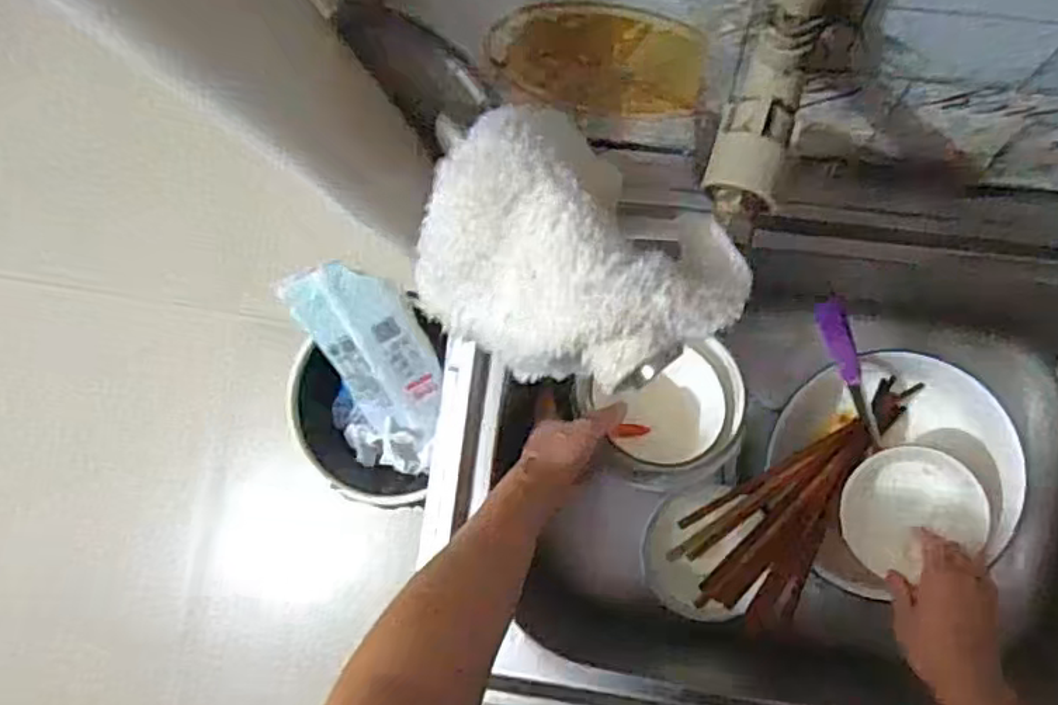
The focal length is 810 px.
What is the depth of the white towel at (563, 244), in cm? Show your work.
Opposite edges: (452, 144), (724, 331)
Real size ≈ 13.7 cm
Size in the image = √((724 - 452)² + (331 - 144)²) = 330 px
Distance = focal length · real size / size in the image = 810 · 13.7 / 330 = 33.6 cm
